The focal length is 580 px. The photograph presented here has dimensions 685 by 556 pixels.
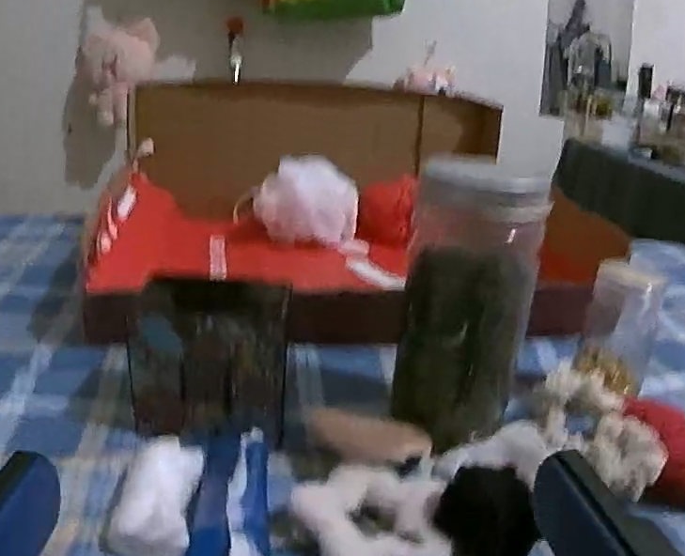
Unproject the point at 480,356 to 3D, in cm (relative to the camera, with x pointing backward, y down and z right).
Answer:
(-23.6, 3.3, 5.8)

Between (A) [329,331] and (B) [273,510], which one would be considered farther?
(A) [329,331]

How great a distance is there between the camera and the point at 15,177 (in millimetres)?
1299

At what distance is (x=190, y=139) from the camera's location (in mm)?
523

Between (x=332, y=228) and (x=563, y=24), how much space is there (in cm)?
127.1

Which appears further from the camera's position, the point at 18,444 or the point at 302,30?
the point at 302,30

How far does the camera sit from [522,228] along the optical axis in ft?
0.712

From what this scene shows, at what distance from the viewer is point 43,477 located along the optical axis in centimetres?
9.6

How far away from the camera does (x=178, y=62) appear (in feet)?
4.189

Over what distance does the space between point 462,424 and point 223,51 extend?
1.251 m

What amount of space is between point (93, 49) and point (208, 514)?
1293 mm

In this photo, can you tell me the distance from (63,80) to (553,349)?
4.311 feet

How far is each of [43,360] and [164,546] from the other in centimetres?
16.3

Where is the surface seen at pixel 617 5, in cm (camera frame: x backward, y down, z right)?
(-138.9, -77.9, 80.3)

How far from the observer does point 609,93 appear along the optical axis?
1455 millimetres

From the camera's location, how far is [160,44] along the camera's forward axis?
1.254m

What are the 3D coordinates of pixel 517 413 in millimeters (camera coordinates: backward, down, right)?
(-288, 70, 93)

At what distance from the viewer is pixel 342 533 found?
0.188 metres

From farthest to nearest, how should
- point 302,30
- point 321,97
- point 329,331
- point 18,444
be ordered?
point 302,30, point 321,97, point 329,331, point 18,444

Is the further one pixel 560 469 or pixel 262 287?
pixel 262 287

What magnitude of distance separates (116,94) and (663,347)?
1.186m

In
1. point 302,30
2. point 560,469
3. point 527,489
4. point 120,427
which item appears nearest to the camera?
point 560,469

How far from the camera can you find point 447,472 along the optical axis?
22.9cm
